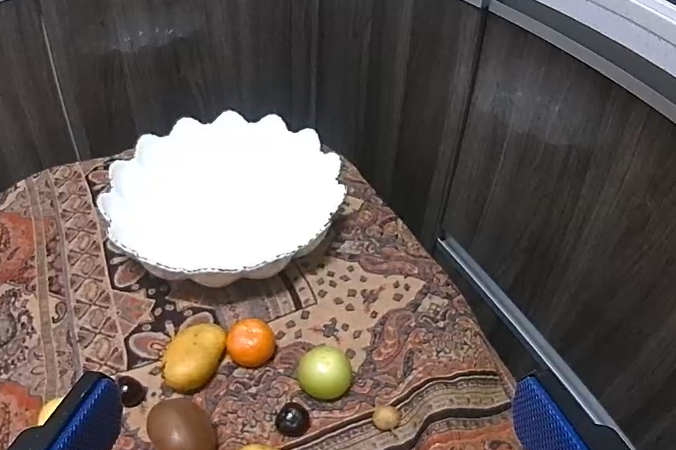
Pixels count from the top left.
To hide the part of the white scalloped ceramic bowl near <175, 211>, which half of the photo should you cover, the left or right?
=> left
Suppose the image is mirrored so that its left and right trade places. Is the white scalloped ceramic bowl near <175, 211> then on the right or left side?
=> right
